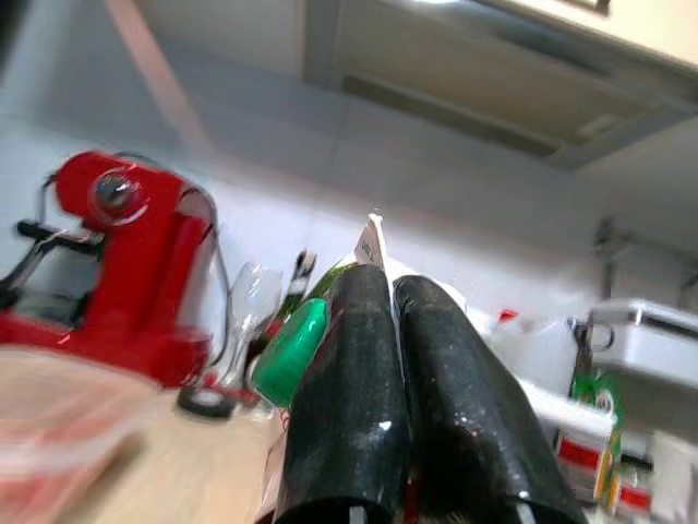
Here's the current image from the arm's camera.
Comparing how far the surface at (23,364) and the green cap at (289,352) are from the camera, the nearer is the green cap at (289,352).
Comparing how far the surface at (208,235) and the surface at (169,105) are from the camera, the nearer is the surface at (208,235).
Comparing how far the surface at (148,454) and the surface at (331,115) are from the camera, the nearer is the surface at (148,454).
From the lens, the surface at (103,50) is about 83.8 centimetres away.
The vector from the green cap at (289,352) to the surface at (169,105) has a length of 85.8 centimetres.
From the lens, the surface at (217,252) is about 79.1 centimetres away.
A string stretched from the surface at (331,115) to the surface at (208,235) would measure 34.8 centimetres.
